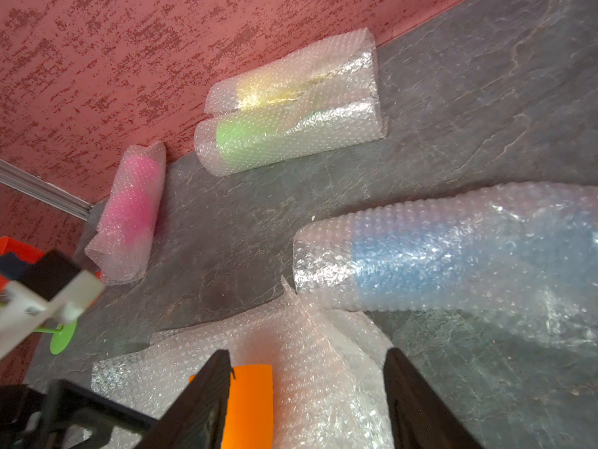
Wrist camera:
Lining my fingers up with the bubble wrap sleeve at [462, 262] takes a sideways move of 5 inches right.
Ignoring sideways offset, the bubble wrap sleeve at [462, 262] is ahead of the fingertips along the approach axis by 4 inches.
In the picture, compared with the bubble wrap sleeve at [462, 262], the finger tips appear lower.
